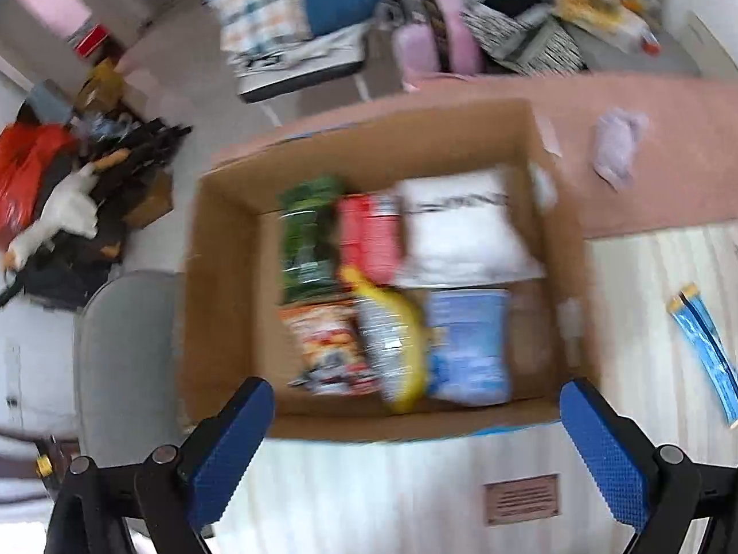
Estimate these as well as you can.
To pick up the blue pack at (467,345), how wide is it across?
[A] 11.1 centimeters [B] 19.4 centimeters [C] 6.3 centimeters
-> [C]
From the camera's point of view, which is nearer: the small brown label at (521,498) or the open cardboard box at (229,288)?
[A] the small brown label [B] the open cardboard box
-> [A]
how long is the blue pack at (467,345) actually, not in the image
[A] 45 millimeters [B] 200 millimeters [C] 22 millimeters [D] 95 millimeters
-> [D]
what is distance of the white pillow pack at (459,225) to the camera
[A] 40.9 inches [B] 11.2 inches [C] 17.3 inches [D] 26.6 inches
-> [B]
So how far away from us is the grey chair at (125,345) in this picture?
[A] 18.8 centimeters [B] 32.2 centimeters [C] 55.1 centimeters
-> [B]
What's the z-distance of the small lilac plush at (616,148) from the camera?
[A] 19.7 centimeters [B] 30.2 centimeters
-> [B]
